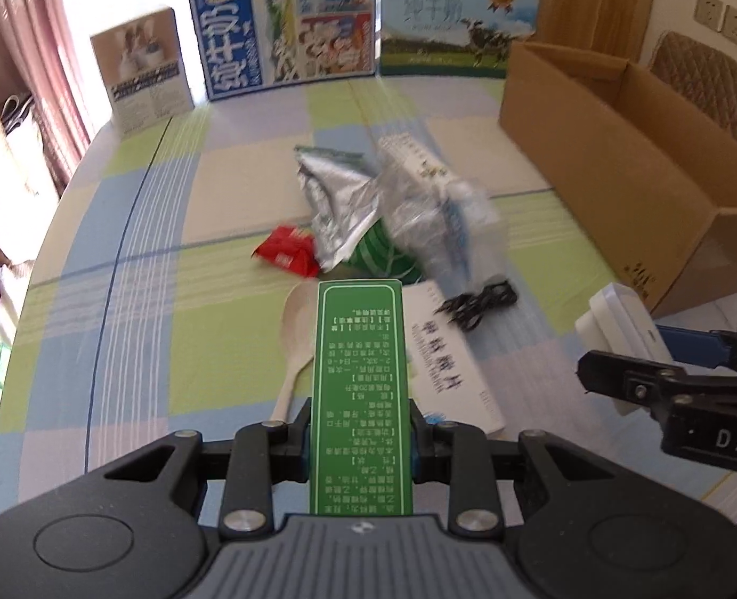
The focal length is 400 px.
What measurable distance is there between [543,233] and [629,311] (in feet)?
0.72

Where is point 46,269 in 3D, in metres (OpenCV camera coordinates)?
(-0.356, -0.036, 0.333)

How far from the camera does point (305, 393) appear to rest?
0.26 m

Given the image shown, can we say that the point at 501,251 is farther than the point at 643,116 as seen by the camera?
No

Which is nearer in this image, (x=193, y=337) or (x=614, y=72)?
(x=193, y=337)

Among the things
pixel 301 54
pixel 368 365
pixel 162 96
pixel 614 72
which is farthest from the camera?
pixel 301 54

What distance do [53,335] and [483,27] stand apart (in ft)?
2.38

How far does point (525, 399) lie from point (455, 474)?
20.0 cm

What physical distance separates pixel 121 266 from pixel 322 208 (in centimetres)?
20.6

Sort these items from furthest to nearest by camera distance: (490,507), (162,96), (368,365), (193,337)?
(162,96) > (193,337) > (368,365) > (490,507)

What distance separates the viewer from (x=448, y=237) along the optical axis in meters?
0.29

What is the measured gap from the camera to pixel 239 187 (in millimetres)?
403

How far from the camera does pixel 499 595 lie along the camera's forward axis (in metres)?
0.04

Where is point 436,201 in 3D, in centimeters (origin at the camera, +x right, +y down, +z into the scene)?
(5.2, -7.5, 29.6)

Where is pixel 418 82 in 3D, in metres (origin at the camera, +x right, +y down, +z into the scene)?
(0.082, -0.353, 0.577)

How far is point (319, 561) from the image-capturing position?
1.97 inches

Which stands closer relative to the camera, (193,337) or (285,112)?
(193,337)

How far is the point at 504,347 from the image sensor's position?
28.0cm

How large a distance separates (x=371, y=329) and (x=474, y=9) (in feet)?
2.06

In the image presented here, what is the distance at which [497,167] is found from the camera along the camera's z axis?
0.43 m

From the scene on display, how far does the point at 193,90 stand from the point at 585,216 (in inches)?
23.83

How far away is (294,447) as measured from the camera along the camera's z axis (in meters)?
0.10

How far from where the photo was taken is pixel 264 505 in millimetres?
64
